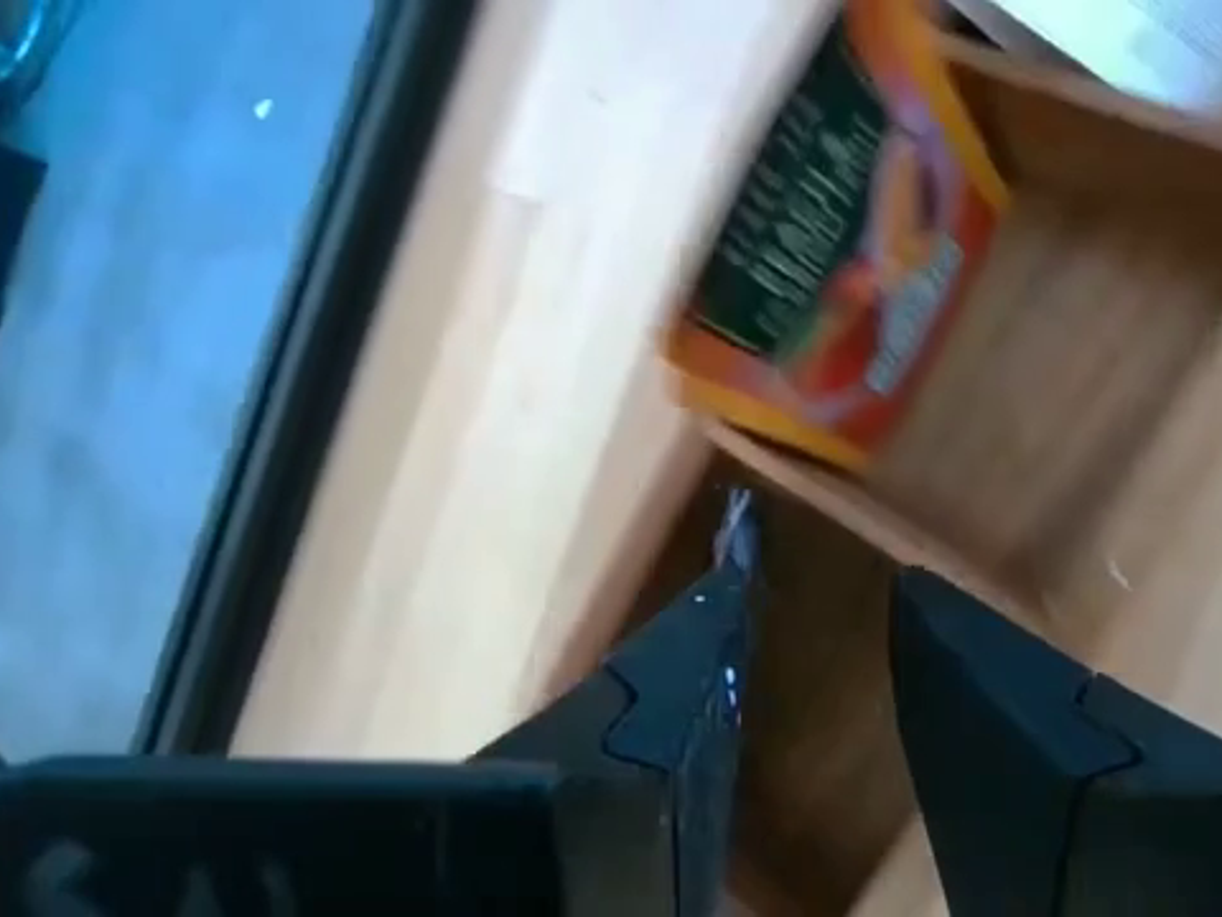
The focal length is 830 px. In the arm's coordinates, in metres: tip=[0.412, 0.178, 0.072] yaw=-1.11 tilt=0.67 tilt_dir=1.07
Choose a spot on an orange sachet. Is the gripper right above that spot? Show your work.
Orange sachet: at (836, 255)
Going straight down, the gripper lands at: (913, 615)
Gap right in the image ≈ -0.003 m
Gap up in the image ≈ 0.064 m
Image right, in the arm's axes = (cos(yaw), sin(yaw)) = (cos(-1.11), sin(-1.11)) = (0.445, -0.896)
Image up, in the arm's axes = (-sin(yaw), cos(yaw)) = (0.896, 0.445)
Move = gap right × image right + gap up × image up = -0.003 × (0.445, -0.896) + 0.064 × (0.896, 0.445) = (0.056, 0.031) m
New position = tip + move = (0.412, 0.178) + (0.056, 0.031) = (0.468, 0.209) m
Length of the move = √(0.056² + 0.031²) = 0.064 m
Lined up (within 0.02 m)? 0.064 ≥ 0.02, so no
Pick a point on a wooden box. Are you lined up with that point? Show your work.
Wooden box: at (1055, 332)
Going straight down, the gripper lands at: (913, 615)
Gap right in the image ≈ 0.032 m
Gap up in the image ≈ 0.056 m
Image right, in the arm's axes = (cos(yaw), sin(yaw)) = (cos(-1.11), sin(-1.11)) = (0.445, -0.896)
Image up, in the arm's axes = (-sin(yaw), cos(yaw)) = (0.896, 0.445)
Move = gap right × image right + gap up × image up = 0.032 × (0.445, -0.896) + 0.056 × (0.896, 0.445) = (0.064, -0.004) m
New position = tip + move = (0.412, 0.178) + (0.064, -0.004) = (0.476, 0.174) m
Length of the move = √(0.064² + (-0.004)²) = 0.064 m
Lined up (within 0.02 m)? 0.064 ≥ 0.02, so no
